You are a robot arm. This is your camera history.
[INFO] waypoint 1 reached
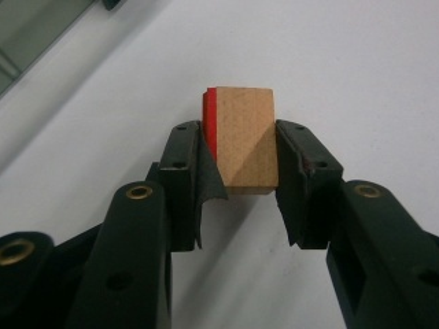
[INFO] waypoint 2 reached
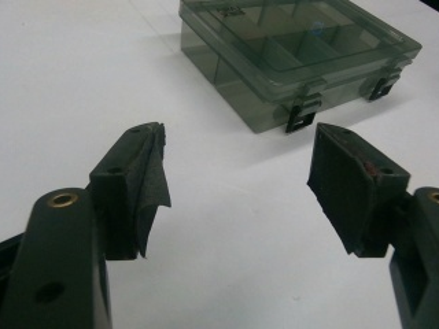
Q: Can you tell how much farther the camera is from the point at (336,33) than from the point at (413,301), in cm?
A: 32.4 cm
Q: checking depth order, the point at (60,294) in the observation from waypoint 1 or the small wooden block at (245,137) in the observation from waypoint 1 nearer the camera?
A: the point at (60,294) in the observation from waypoint 1
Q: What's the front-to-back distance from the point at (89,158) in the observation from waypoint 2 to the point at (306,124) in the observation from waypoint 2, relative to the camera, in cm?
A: 7.1 cm
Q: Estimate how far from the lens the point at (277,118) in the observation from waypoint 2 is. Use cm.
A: 29.3 cm
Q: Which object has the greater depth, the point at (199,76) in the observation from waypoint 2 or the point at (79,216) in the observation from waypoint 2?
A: the point at (199,76) in the observation from waypoint 2
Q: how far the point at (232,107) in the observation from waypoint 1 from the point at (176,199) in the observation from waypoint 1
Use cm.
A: 5.0 cm
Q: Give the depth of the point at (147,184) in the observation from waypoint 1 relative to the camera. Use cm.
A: 8.1 cm
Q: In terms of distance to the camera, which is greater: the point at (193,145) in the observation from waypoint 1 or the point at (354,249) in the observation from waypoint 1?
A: the point at (193,145) in the observation from waypoint 1
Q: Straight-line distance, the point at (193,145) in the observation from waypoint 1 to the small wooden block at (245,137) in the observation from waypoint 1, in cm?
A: 2.4 cm
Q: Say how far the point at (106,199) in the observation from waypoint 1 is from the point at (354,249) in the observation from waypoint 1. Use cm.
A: 8.9 cm
